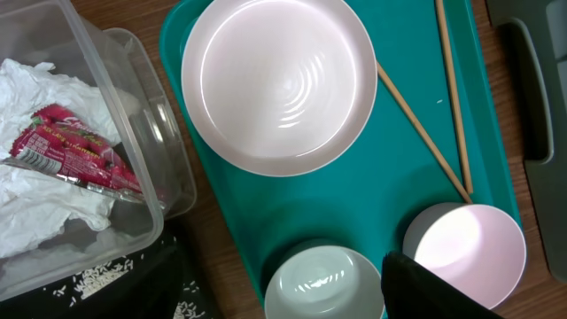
The approach-axis offset between the TCP and the white bowl near <463, 240> is 7 in.
The arm's lateral step to align the jaws with the white bowl near <463, 240> is 8 in right.
